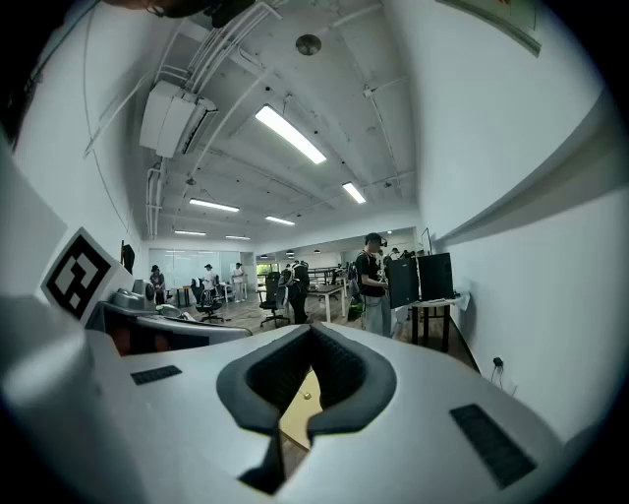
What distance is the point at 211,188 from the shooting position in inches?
139.90

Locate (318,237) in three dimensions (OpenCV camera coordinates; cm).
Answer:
(29.5, -42.9, 583.1)

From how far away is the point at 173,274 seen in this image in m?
4.526

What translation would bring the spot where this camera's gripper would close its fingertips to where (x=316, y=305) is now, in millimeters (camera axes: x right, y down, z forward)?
(178, 1719, 4331)

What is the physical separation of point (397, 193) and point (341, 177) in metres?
1.921

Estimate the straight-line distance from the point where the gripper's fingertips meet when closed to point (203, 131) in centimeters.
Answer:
232.8

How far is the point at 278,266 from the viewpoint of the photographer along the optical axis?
5.671m

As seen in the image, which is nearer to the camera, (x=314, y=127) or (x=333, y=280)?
(x=314, y=127)

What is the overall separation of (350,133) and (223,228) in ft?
19.805

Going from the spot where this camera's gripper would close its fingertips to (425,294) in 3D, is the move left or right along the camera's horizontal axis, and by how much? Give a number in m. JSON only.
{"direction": "right", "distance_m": 1.213}

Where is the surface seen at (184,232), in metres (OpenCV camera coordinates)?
(-4.756, -0.589, 4.553)

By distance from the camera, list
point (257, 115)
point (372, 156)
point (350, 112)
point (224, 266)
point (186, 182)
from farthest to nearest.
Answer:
point (224, 266) > point (372, 156) > point (186, 182) > point (350, 112) > point (257, 115)

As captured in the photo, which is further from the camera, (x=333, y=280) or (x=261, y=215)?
(x=261, y=215)

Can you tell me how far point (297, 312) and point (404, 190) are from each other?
4.116 metres

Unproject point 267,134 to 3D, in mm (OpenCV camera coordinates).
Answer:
(-729, -1911, 2078)

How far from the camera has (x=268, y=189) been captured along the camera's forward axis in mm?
4040

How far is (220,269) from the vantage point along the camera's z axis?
555.6 cm

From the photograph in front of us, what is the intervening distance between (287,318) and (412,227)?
14.221ft

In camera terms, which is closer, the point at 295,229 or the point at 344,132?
the point at 344,132

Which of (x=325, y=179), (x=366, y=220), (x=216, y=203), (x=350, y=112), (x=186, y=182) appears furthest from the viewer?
(x=366, y=220)

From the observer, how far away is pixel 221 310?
4.124 metres

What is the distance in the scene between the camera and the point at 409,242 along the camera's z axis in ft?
14.674

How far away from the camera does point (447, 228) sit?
1.525 metres

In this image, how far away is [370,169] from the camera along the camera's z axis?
303.6cm

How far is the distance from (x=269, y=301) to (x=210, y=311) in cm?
154.5

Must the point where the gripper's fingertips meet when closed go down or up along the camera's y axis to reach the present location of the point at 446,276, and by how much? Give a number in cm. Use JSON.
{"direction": "down", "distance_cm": 22.7}

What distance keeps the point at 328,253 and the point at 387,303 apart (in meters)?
4.088
